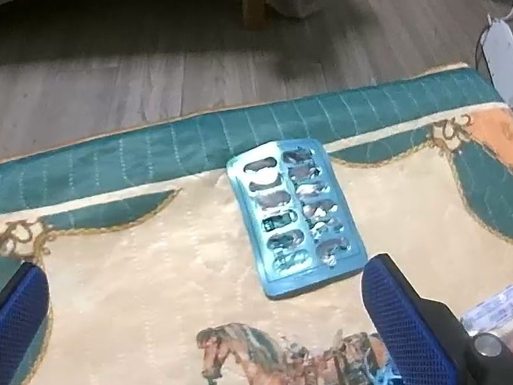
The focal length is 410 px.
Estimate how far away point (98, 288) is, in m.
0.233
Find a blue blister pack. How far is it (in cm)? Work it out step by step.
Position in the image: (299, 223)
Edges: (246, 229), (343, 196)
Span in pixels = sqrt((343 - 246)^2 + (229 - 196)^2) = 102 px
Actual span: about 6.6 cm
Distance from the camera = focal length * actual span / span in pixels = 410 * 6.6 / 102 = 26.5 cm
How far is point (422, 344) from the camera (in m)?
0.072
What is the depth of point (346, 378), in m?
0.194
